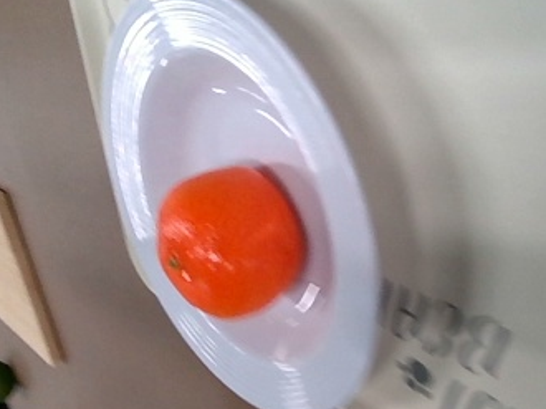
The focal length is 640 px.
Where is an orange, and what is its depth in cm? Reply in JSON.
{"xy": [232, 247], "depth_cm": 30.1}
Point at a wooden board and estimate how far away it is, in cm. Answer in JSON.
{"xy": [10, 290], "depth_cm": 86.2}
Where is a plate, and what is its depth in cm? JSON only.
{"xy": [205, 90], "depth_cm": 32.7}
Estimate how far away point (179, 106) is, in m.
0.346
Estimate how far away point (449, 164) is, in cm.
24.5
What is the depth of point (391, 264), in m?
0.294
